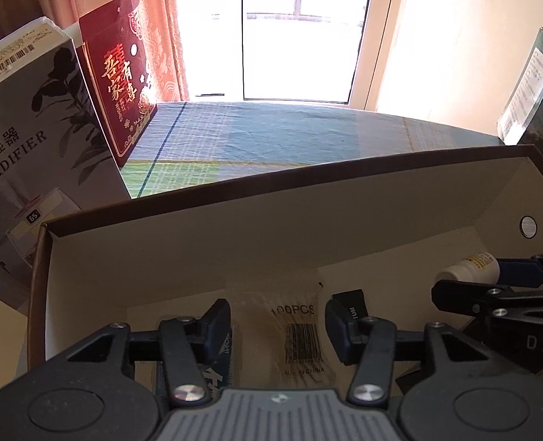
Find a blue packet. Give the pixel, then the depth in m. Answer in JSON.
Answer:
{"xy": [224, 364], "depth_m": 0.167}

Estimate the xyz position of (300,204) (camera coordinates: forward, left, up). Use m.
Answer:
(0.159, -0.015, 0.008)

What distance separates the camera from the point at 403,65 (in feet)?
3.379

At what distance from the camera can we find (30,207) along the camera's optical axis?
0.463ft

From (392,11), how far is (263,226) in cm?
138.0

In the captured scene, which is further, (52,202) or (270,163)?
(270,163)

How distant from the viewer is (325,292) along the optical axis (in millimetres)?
227

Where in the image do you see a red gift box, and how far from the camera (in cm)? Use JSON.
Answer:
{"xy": [121, 78], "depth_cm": 24.9}

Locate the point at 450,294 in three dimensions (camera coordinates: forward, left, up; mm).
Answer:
(150, -102, -42)

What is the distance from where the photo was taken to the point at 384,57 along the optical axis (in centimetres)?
123.7

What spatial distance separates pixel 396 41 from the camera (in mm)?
1074

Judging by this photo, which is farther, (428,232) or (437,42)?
(437,42)

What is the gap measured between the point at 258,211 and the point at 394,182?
8.0 cm

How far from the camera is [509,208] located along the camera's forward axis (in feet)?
0.706

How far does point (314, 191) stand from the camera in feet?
0.502

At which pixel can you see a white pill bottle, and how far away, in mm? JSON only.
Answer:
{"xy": [469, 267], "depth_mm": 158}

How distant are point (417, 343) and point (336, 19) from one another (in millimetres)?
1441

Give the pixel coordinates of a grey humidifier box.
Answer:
(19, 155)

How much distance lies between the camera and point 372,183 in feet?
0.527

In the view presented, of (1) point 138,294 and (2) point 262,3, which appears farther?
(2) point 262,3

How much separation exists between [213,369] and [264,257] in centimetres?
7.9
